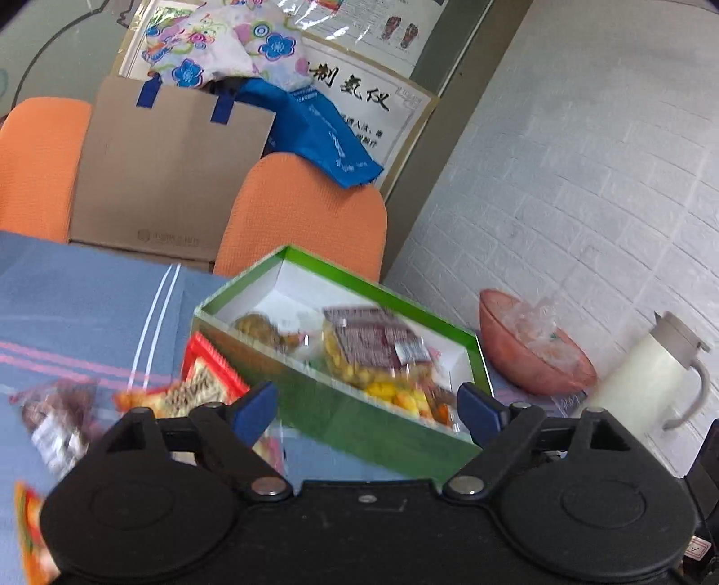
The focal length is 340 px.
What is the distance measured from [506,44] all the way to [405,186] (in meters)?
0.66

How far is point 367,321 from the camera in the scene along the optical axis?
0.958 feet

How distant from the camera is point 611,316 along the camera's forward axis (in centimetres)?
52.4

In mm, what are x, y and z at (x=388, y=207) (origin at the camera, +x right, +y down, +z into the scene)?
(65, -343, 1095)

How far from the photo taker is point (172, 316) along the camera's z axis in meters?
0.30

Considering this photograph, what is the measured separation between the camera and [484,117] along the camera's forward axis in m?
0.90

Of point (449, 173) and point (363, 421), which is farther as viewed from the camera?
point (449, 173)

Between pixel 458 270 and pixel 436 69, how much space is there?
64.1 centimetres

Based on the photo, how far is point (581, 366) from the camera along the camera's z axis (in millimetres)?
490

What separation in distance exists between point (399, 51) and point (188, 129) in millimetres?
643

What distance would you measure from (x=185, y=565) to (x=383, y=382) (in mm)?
231

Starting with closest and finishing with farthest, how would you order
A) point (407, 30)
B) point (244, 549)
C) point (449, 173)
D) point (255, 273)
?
point (244, 549) < point (255, 273) < point (407, 30) < point (449, 173)

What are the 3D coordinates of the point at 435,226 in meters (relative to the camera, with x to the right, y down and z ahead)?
(0.212, -0.267, 1.043)

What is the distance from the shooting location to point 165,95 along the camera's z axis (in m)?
0.48

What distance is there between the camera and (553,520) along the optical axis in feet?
0.15

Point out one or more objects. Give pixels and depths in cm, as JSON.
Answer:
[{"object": "loose red snack", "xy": [204, 382], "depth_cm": 21.0}, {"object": "green box", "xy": [380, 292], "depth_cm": 42.2}, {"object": "brown packet", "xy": [375, 344], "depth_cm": 27.5}]

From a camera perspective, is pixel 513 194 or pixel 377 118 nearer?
pixel 513 194

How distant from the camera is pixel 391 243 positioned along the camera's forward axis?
117.4 centimetres
